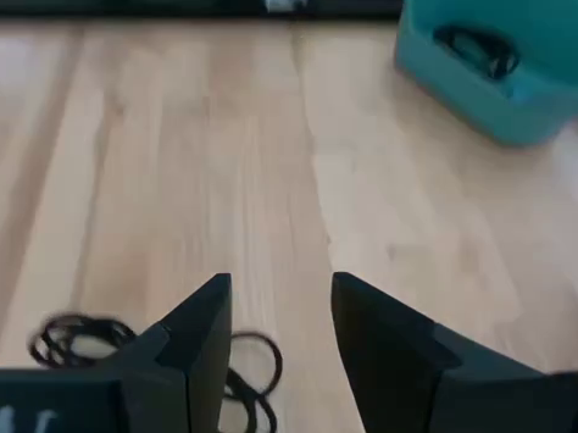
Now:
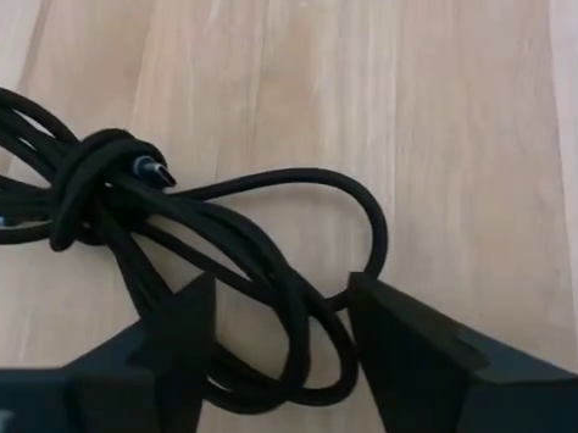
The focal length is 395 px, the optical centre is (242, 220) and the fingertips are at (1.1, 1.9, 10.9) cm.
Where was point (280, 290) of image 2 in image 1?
[244, 399]
